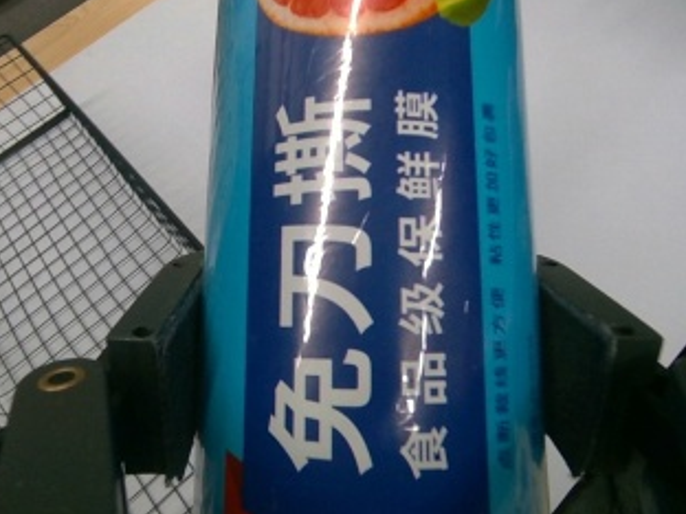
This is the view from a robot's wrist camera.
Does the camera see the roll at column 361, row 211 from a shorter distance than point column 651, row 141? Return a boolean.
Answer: true
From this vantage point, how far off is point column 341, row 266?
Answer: around 6.5 centimeters
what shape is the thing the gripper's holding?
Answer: Cylindrical
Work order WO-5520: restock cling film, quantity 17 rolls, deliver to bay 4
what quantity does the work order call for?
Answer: 17 rolls
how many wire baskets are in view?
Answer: One
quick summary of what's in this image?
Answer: A dark two-jaw gripper is holding a blue cylindrical package with white Chinese text and a citrus picture, over a white surface with a black wire mesh basket on the left.
